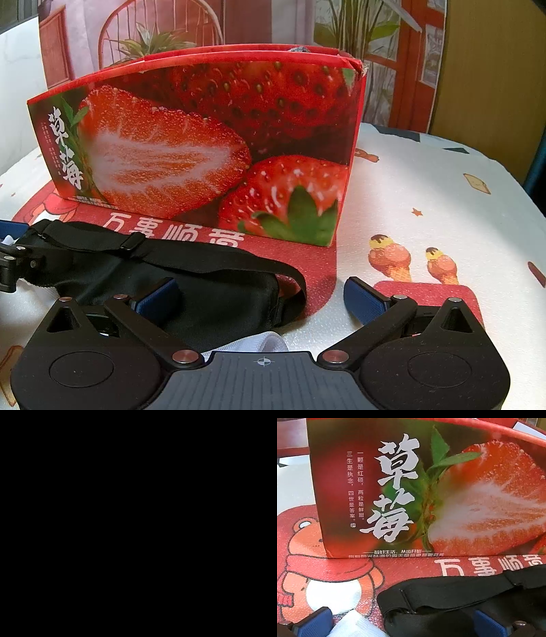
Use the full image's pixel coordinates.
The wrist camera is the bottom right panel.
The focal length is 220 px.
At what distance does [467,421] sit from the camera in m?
0.127

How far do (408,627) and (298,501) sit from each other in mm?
221

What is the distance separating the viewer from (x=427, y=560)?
199mm

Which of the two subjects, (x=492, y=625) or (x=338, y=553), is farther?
(x=338, y=553)

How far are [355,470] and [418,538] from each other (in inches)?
3.09

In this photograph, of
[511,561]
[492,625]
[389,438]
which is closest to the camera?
[492,625]

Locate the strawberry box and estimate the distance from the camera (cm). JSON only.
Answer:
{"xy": [465, 489], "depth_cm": 16.0}

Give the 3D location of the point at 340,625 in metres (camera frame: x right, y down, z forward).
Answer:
(-0.047, 0.065, 0.130)

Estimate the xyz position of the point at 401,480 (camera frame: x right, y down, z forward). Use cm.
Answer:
(-0.7, -3.2, 14.9)

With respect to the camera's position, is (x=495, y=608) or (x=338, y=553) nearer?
(x=495, y=608)

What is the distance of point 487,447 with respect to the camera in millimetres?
139

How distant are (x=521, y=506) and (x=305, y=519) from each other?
22.4 cm

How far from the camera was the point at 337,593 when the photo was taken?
15.9 cm

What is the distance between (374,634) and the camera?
0.128 metres

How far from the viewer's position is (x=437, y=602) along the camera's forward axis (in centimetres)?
13.9

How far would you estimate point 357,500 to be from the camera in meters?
0.153

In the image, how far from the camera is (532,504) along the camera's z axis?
0.574ft

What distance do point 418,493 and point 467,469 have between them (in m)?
0.039
